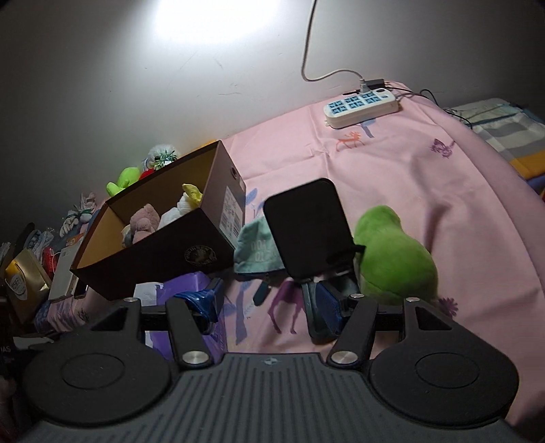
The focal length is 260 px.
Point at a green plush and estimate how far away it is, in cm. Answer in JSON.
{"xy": [398, 270], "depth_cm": 18.2}
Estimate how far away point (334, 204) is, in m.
0.225
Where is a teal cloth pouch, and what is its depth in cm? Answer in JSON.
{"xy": [256, 253], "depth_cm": 34.2}
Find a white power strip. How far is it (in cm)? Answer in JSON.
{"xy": [353, 109], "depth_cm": 49.9}
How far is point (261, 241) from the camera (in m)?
0.340
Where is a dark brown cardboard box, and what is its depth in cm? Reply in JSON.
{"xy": [199, 240], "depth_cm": 32.3}
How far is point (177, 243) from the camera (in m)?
0.318
